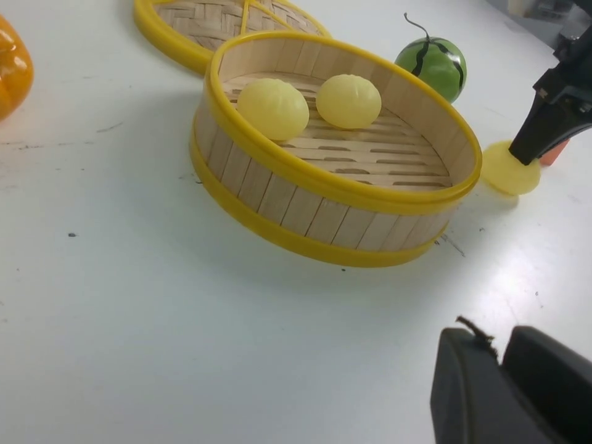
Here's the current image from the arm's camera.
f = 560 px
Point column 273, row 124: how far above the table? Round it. 2 in
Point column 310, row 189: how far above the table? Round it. 2 in
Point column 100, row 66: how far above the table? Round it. 0 in
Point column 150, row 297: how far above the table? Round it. 0 in
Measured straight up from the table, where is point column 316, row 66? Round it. 2 in
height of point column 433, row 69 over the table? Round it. 3 in
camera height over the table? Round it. 10 in
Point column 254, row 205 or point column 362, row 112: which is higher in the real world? Point column 362, row 112
